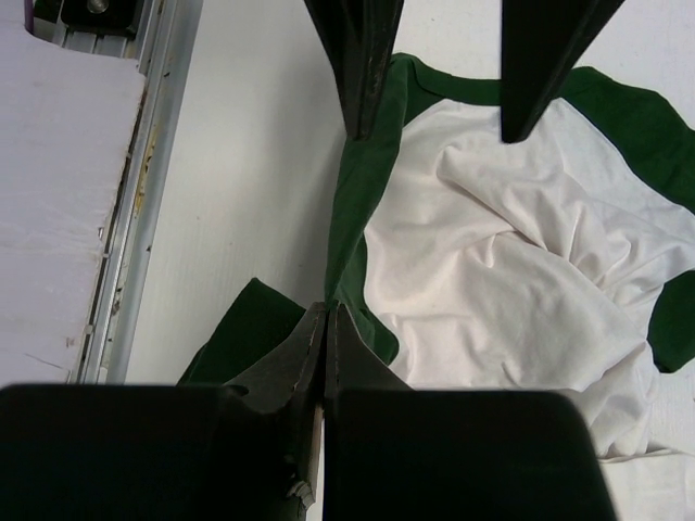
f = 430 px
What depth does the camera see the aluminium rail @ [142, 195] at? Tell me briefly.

Approximately 38.4 cm.

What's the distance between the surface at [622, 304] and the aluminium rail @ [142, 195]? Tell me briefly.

approx 43.5 cm

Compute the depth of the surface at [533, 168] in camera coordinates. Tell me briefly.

Close to 36.4 cm.

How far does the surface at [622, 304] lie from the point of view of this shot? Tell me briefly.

It's about 36.4 cm away.

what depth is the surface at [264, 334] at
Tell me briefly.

I'd estimate 13.7 cm.

